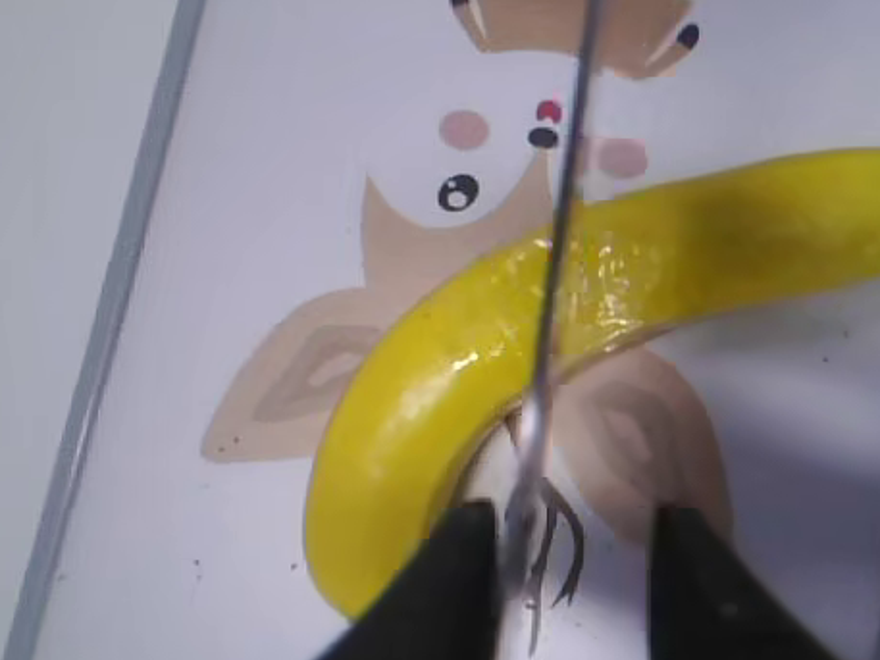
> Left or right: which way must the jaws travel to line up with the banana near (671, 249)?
Right.
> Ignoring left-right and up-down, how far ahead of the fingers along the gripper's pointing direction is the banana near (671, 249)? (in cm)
9.9 cm.
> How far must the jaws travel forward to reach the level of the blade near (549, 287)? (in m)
0.099 m.
